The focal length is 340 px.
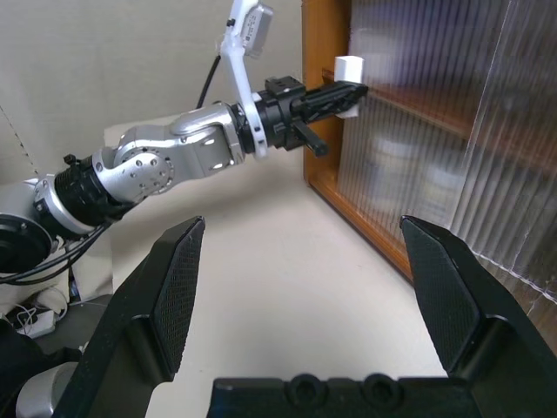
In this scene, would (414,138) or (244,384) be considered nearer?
(244,384)

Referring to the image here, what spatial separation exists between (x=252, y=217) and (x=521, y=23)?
334 millimetres

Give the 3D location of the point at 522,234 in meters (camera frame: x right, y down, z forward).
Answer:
(0.159, 0.017, 0.216)

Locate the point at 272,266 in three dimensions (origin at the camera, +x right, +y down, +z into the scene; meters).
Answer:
(-0.001, 0.064, 0.384)

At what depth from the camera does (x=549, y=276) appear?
0.673 ft

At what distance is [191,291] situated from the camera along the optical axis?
94 millimetres

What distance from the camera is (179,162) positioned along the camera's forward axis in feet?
0.944

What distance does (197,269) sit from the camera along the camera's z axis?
102 mm

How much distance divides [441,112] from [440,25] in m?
0.060

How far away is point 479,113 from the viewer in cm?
22.3

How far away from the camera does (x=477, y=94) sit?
8.70 inches

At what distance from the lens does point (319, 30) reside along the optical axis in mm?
339

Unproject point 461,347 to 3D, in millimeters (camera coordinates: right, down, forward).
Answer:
(40, 29, 72)

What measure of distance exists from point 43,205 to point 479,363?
1.053 feet

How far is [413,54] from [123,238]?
0.365m

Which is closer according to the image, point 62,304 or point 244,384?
point 244,384

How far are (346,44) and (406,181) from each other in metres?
0.156

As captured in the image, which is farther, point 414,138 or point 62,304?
point 62,304

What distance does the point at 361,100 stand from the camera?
0.332 m

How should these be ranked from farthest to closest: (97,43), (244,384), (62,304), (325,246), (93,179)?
(62,304)
(97,43)
(325,246)
(93,179)
(244,384)

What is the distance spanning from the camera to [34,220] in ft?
0.906

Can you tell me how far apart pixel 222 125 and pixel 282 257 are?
175 mm

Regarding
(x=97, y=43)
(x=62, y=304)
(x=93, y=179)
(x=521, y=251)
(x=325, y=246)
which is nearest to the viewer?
(x=521, y=251)
